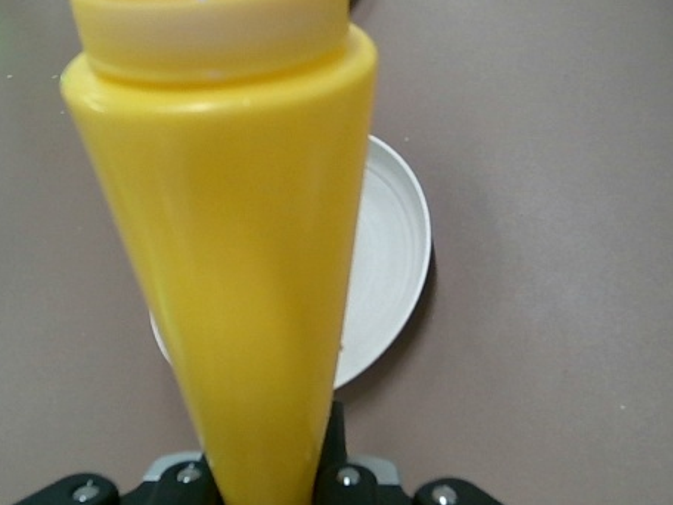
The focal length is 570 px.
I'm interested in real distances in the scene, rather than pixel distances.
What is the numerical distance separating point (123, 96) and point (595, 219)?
0.32 meters

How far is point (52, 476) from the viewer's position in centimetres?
38.9

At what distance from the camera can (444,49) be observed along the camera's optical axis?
42.2cm

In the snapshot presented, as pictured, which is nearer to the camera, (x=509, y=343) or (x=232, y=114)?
(x=232, y=114)

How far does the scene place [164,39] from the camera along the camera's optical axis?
6.5cm

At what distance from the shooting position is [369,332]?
33.2 cm

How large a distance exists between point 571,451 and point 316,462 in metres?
0.22

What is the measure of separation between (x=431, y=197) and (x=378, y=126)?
7.5 cm

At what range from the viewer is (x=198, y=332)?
0.09m

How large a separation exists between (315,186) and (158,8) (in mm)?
29

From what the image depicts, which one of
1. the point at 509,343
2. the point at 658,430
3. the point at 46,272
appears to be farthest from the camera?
the point at 46,272

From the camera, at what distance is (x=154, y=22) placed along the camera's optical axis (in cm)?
6.4

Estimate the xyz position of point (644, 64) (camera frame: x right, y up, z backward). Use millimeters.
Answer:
(196, 120, -360)

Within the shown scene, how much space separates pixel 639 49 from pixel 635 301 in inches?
6.80

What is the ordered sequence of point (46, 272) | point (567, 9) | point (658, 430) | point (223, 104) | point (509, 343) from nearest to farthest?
1. point (223, 104)
2. point (658, 430)
3. point (509, 343)
4. point (567, 9)
5. point (46, 272)

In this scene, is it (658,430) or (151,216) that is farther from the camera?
(658,430)

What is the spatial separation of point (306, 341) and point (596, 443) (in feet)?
0.81

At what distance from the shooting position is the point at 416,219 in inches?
13.71

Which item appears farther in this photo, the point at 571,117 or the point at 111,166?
the point at 571,117

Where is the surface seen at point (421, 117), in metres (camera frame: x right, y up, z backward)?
(0.060, 0.096, -0.403)

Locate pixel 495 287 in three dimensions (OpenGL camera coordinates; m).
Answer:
(0.092, -0.020, -0.335)

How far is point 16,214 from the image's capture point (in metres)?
0.52

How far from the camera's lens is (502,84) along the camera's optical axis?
391 millimetres
